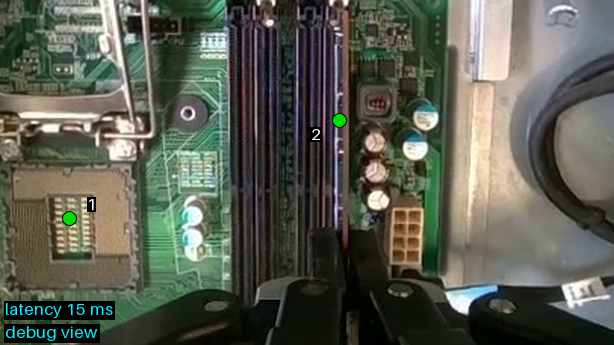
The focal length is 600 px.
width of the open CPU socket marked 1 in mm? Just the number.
39
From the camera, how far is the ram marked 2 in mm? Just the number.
175
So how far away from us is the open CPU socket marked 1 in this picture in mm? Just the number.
189
